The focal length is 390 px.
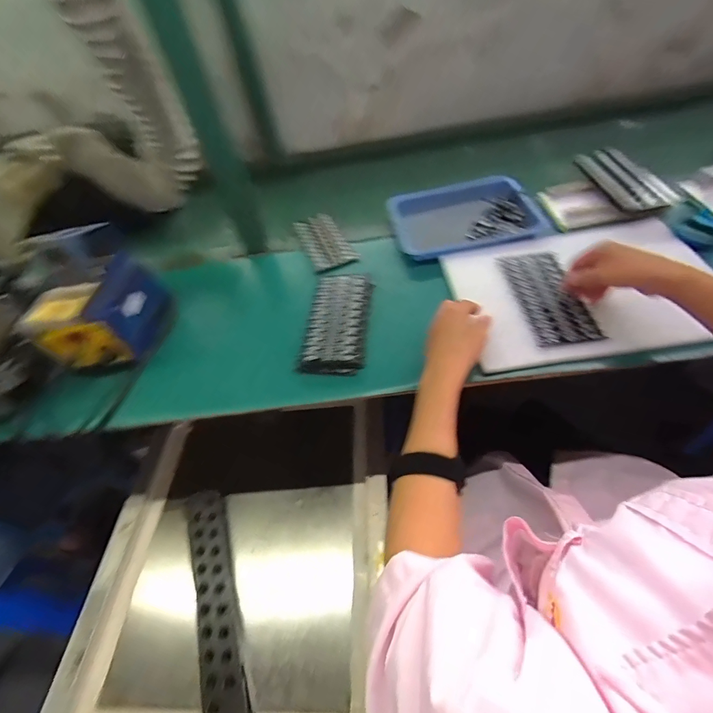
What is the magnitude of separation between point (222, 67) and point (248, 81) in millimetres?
59

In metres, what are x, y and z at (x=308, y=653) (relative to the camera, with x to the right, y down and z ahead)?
(-0.058, 0.360, 0.467)

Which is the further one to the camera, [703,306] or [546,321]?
[546,321]

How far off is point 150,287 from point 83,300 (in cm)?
9.8

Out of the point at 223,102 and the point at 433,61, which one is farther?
the point at 433,61

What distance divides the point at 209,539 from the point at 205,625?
0.104 meters

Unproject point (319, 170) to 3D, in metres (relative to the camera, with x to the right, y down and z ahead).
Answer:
(-0.089, -0.453, 0.941)

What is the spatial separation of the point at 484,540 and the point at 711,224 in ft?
1.762

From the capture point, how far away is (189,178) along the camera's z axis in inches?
25.15

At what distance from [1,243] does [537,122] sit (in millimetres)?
1058

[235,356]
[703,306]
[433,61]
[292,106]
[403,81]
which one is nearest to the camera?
[703,306]

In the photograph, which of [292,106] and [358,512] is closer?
[358,512]

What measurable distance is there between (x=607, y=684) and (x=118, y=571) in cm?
63.0

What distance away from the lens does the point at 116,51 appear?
1.547 feet

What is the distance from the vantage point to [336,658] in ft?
1.513

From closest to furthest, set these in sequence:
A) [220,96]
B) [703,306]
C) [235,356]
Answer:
[703,306]
[235,356]
[220,96]

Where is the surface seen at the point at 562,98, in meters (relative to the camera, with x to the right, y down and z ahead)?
(0.624, -0.782, 1.168)

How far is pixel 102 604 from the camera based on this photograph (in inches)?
20.70

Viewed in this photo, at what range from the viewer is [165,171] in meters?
0.628

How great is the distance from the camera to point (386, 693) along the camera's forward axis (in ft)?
0.776

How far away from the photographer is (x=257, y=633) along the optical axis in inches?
19.18

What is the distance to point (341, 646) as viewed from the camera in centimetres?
46.8

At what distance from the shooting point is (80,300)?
19.60 inches
